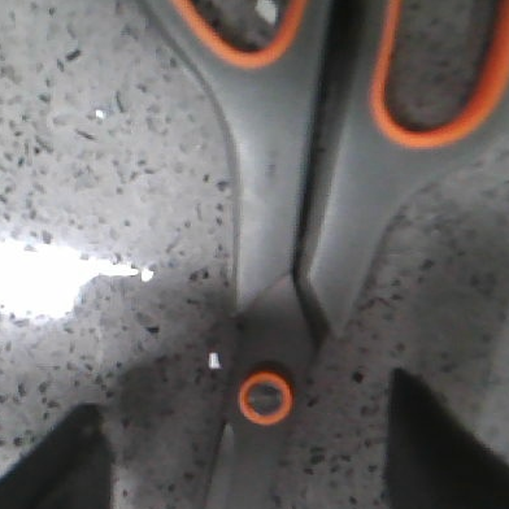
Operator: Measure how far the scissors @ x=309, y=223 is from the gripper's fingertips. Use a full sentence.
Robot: From the fingertips, the distance to the scissors @ x=309, y=223 comes to 43 mm.
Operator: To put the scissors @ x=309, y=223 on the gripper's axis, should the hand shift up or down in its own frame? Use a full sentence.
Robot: In gripper coordinates, the vertical direction toward the scissors @ x=309, y=223 is up.
